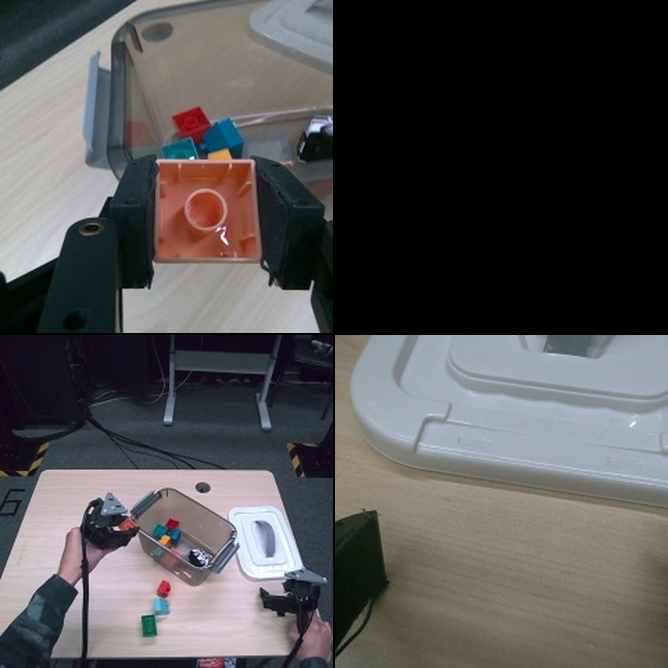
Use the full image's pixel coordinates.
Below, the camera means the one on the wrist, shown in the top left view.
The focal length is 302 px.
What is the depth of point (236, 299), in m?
0.241
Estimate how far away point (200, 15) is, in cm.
23.8
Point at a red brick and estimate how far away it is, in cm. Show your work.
Pixel: (193, 124)
Edge pixels: (177, 133), (208, 120)
Size in pixels = √((208 - 177)² + (133 - 120)²) = 34 px
Physical size ≈ 3.4 cm
Distance = focal length × physical size / size in pixels = 302 × 3.4 / 34 = 30.2 cm
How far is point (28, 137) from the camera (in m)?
0.355
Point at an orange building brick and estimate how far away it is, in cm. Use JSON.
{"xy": [206, 211], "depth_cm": 10.2}
